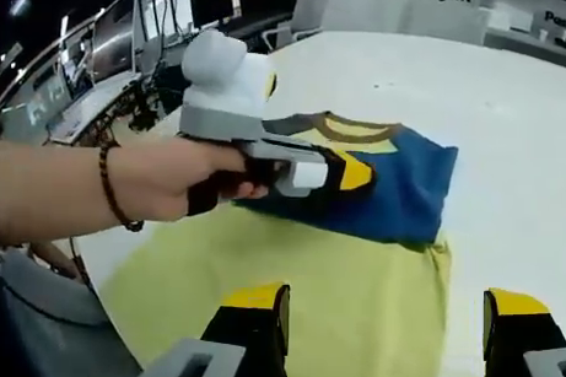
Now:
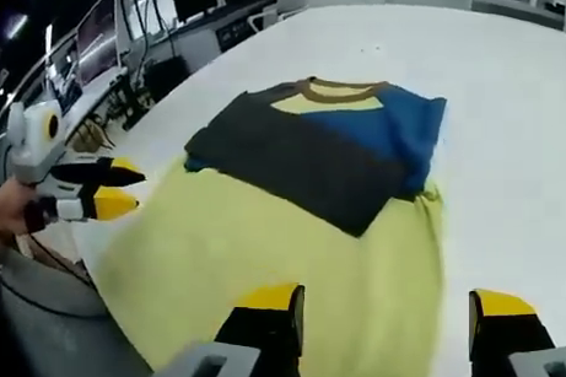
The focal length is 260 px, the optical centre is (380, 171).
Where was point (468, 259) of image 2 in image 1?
[470, 309]
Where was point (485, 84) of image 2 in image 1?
[496, 130]
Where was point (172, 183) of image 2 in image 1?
hidden
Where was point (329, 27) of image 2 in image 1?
[344, 56]
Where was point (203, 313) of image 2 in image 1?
hidden
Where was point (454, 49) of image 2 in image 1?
[467, 91]
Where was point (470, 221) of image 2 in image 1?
[475, 273]
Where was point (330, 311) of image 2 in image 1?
[342, 350]
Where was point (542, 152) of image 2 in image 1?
[545, 205]
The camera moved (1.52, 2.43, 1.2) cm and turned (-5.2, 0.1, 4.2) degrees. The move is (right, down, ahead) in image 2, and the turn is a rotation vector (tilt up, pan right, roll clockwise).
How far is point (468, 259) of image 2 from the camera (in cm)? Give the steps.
Match in image 1: (470, 309)
Lens distortion: too large to triangulate
Estimated depth ≈ 18.4 cm
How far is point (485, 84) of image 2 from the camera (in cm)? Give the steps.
Match in image 1: (496, 130)
Lens distortion: too large to triangulate
Estimated depth ≈ 37.9 cm
